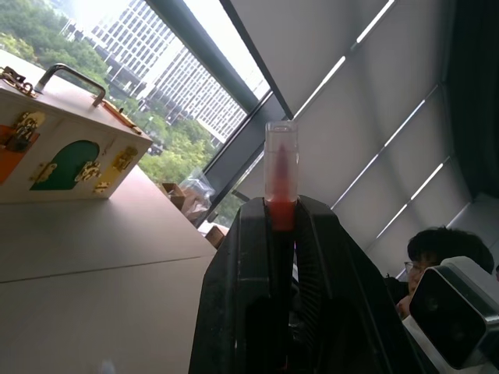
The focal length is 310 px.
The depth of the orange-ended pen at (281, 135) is 9.5 centimeters.
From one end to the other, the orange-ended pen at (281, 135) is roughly 3.4 centimeters.
